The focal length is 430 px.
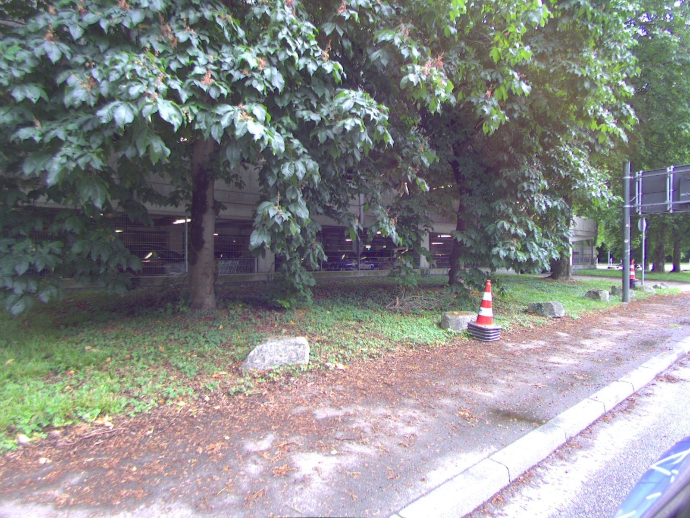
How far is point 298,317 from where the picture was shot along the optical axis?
7.23 meters

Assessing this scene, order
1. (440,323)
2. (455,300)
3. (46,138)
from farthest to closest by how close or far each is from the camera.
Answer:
1. (455,300)
2. (440,323)
3. (46,138)

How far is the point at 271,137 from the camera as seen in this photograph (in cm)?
333

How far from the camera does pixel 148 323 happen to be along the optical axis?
593cm

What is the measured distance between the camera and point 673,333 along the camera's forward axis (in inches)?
329

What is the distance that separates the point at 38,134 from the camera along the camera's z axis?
3.23 meters

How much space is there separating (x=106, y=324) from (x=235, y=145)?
380cm

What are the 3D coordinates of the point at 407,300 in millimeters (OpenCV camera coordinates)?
(1431, 925, 10046)

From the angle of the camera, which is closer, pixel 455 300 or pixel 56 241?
pixel 56 241

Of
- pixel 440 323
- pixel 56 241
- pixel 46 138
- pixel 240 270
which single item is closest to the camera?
pixel 46 138

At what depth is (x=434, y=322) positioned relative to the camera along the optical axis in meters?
8.05

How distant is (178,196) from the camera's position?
8.08 metres

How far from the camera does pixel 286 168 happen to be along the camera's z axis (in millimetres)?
3584

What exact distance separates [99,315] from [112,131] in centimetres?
364

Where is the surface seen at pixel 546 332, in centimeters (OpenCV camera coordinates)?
(357, 126, 784)

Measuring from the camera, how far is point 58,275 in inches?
184

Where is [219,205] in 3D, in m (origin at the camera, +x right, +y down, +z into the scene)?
(-2.14, -0.87, 7.14)

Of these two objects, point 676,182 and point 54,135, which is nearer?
point 54,135

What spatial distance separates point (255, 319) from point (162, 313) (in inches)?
55.2

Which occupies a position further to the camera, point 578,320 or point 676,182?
point 676,182

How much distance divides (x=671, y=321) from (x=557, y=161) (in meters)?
4.17

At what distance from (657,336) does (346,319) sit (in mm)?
5494

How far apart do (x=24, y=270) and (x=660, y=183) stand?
52.4ft
